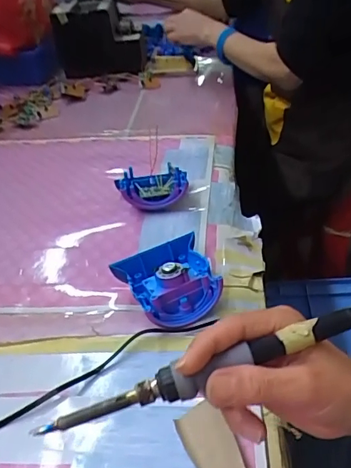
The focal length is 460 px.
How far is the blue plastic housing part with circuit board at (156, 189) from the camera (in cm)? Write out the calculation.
Edges: (116, 188), (188, 180)
True size ≈ 9.1 cm
Apparent size = sqrt((188 - 116)^2 + (188 - 180)^2) = 72 px
Distance = focal length * true size / apparent size = 460 * 9.1 / 72 = 58.1 cm
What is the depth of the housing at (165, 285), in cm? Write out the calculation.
Edges: (149, 248), (195, 323)
True size ≈ 8.9 cm
Apparent size = sqrt((195 - 149)^2 + (323 - 248)^2) = 88 px
Distance = focal length * true size / apparent size = 460 * 8.9 / 88 = 46.5 cm
